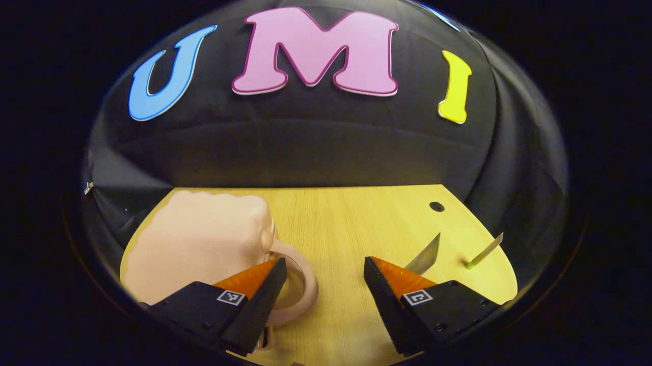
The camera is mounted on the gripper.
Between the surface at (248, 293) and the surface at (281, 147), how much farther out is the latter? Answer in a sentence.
Along the optical axis, the surface at (281, 147) lies beyond the surface at (248, 293) by 291 millimeters.
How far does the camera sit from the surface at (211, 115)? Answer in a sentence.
The camera depth at the surface at (211, 115) is 276 millimeters.
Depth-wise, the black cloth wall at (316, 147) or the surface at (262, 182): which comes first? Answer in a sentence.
Between the black cloth wall at (316, 147) and the surface at (262, 182), the lens is nearest to the black cloth wall at (316, 147).
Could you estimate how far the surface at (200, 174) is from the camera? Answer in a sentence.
The surface at (200, 174) sits 382 millimeters from the camera.
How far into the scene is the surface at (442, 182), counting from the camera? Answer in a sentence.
The distance between the lens and the surface at (442, 182) is 517 millimeters.
